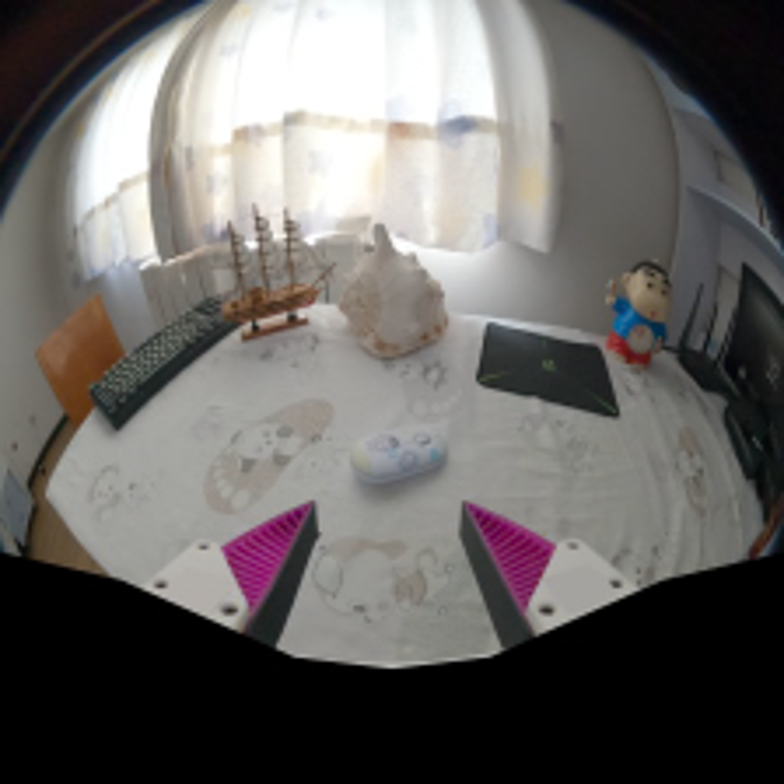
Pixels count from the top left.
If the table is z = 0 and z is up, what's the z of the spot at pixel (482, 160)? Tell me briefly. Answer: Its height is 32.6 centimetres.
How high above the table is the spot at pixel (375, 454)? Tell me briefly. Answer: Its height is 2.7 centimetres.
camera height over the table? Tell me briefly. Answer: It's 27.2 centimetres up.
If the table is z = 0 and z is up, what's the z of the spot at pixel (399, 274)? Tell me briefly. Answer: It's 12.1 centimetres up.
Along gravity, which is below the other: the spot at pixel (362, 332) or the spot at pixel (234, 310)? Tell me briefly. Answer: The spot at pixel (362, 332) is lower.
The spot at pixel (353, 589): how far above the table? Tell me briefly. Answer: It's 0.0 centimetres up.
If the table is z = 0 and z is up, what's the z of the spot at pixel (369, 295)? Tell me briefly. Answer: Its height is 8.1 centimetres.
